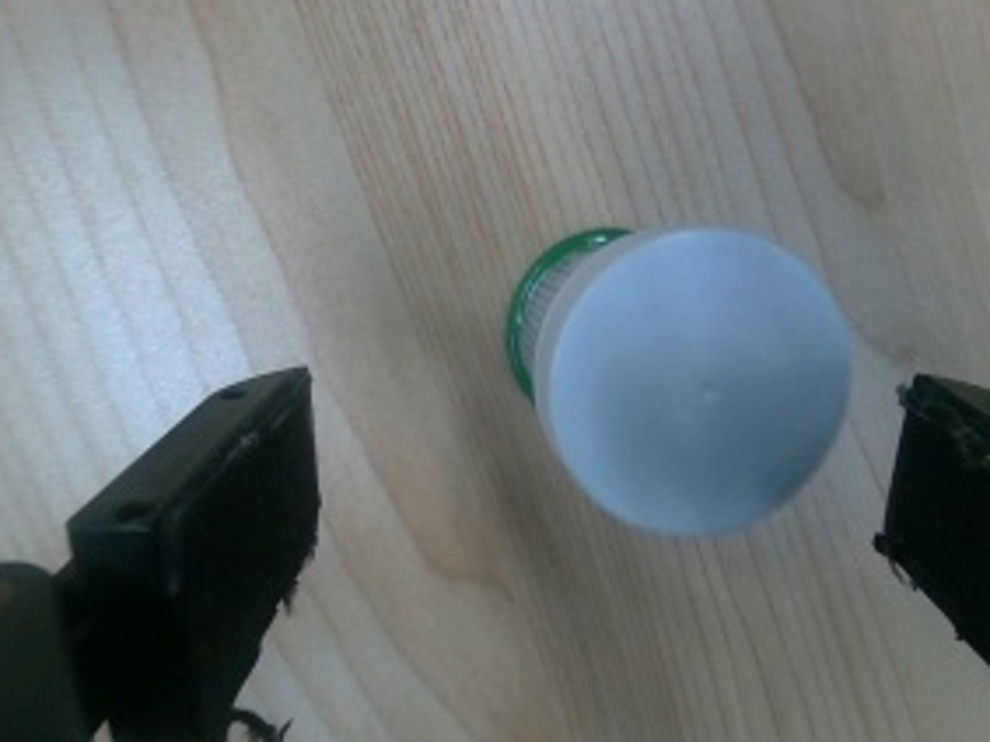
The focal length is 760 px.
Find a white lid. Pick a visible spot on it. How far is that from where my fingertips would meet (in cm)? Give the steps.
Where the fingertips would meet: at (587, 425), depth ≈ 11.2 cm
White lid: at (690, 355), depth ≈ 9.2 cm
Forward = object depth − fingertip depth = 9.2 − 11.2 = -2.0 cm
Right of the fingertips ≈ 1.1 cm
Down from the fingertips ≈ -1.0 cm
Distance = √(forward² + right² + down²) = √((-2.0)² + 1.1² + (-1.0)²) = 2.5 cm
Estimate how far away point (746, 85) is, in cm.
14.3
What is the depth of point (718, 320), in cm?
9.2
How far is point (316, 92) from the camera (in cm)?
13.4
